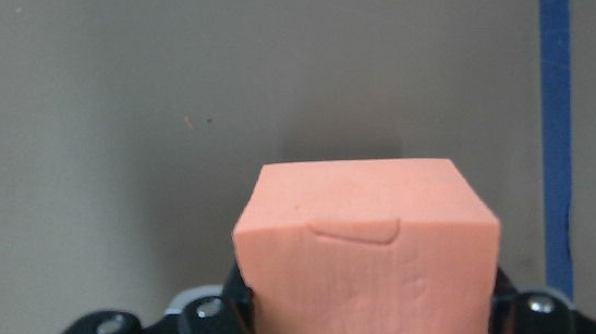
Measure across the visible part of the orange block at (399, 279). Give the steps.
Real span: about 5.5 cm
Endpoints: (244, 279), (494, 279)
Span in the image = 494 - 244 = 250 px
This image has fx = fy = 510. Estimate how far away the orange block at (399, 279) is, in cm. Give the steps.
Depth = focal length * real span / span in the image = 510 * 5.5 / 250 = 11.2 cm
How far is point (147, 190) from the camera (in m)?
0.189
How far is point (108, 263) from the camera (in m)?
0.196
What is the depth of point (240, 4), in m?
0.172
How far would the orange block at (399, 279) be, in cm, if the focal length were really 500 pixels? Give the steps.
Depth = focal length * real span / span in the image = 500 * 5.5 / 250 = 11.0 cm
